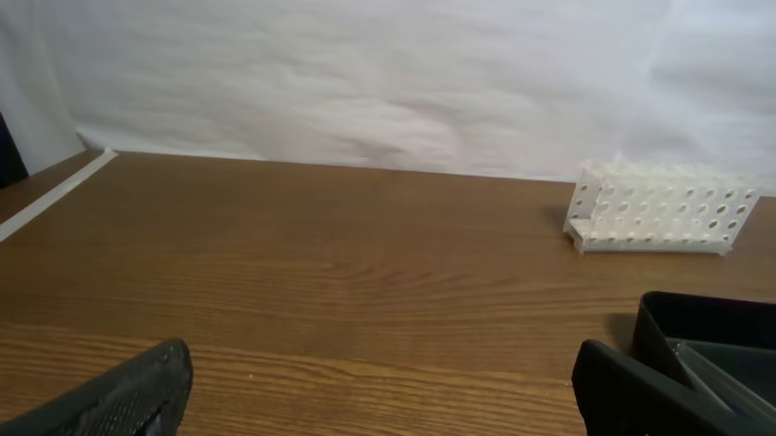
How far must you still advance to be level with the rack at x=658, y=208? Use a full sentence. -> Ignoring sideways offset, the rack at x=658, y=208 is ahead of the fingertips along the approach axis by 331 millimetres.
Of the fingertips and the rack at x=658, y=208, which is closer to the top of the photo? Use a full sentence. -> The rack at x=658, y=208 is nearer the top of the photo than the fingertips.
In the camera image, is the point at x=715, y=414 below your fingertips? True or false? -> True.
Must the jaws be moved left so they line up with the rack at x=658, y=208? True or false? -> False
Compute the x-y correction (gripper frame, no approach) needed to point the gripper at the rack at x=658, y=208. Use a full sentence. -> To center the rack at x=658, y=208 on the tool axis, the gripper moves 282 millimetres to the right and 105 millimetres down.
